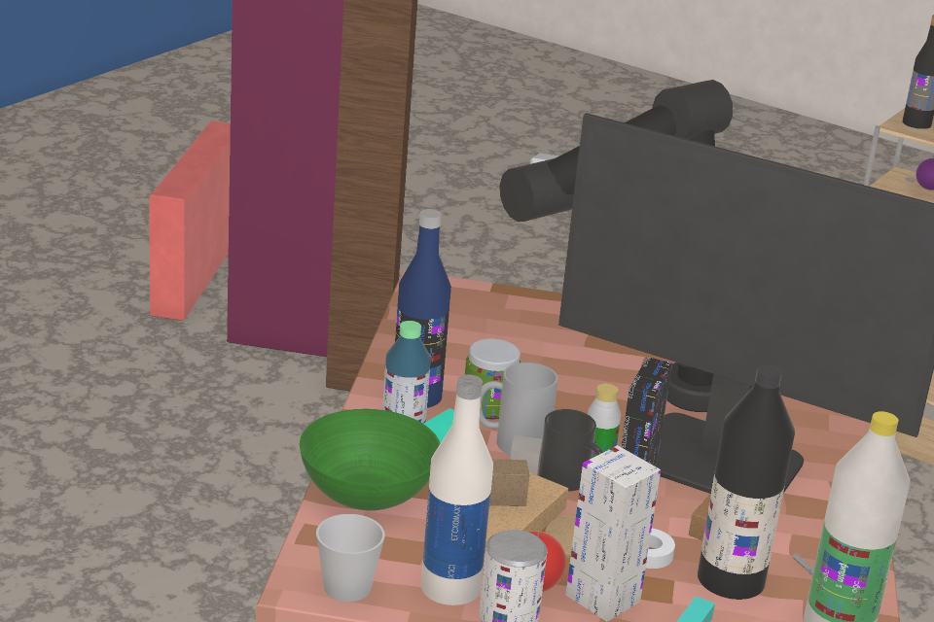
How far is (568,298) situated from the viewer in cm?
249.4

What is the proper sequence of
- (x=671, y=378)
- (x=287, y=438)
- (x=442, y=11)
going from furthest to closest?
(x=442, y=11), (x=287, y=438), (x=671, y=378)

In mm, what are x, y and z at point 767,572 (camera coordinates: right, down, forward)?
(385, 336, 2212)

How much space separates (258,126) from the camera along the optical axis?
3724 mm

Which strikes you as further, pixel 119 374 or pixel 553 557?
pixel 119 374

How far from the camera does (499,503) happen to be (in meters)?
2.281

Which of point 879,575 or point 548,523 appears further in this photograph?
point 548,523

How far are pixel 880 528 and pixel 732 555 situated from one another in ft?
0.691

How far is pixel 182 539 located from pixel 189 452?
1.012 feet

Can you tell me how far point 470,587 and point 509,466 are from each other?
0.658 feet

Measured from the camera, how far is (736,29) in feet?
18.509

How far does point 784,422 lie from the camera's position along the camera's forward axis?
6.896 ft

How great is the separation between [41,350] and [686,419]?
1845 millimetres

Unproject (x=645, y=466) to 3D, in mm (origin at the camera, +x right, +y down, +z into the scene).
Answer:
(216, 188, 2089)

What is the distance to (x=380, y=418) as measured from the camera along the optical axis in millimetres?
2398

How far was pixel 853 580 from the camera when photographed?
6.796ft

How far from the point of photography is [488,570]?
2071 millimetres
